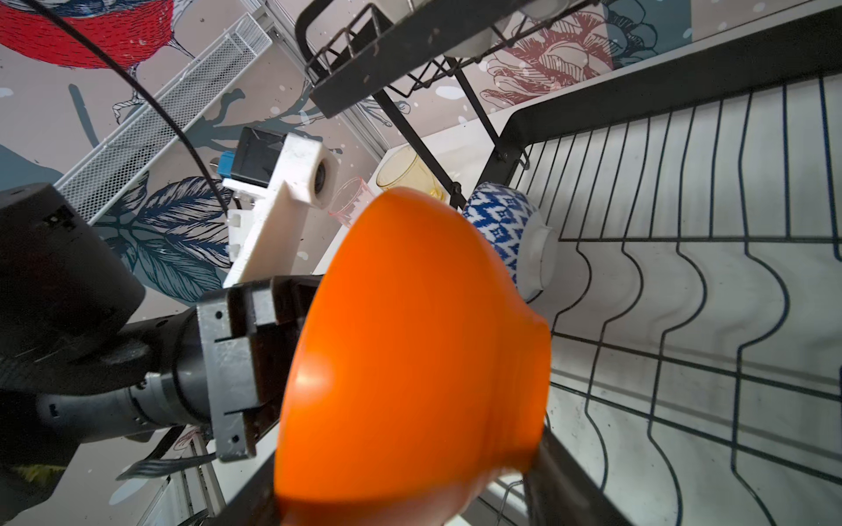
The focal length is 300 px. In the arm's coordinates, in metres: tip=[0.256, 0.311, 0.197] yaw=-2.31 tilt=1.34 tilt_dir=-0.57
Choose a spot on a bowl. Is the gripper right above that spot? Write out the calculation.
Bowl: pixel (410, 341)
Spot straight below the gripper: (573, 506)
Offset right in the image ~ 0.025 m (as if seen from straight overhead; perspective puts the point's pixel left of the landing spot)
Offset up in the image ~ 0.001 m
Image right, in the arm's axes = (cos(yaw), sin(yaw)) = (cos(-2.31), sin(-2.31)) = (-0.674, -0.739)
Image up, in the arm's axes = (-sin(yaw), cos(yaw)) = (0.739, -0.674)
Move = offset right * image right + offset up * image up = 0.025 * (-0.674, -0.739) + 0.001 * (0.739, -0.674) = (-0.016, -0.019) m
New position = tip + move = (0.256, 0.311) + (-0.016, -0.019) = (0.240, 0.292) m
Length of the move = sqrt((-0.016)**2 + (-0.019)**2) = 0.025 m
Lined up (within 0.02 m)? 0.025 >= 0.02, so no
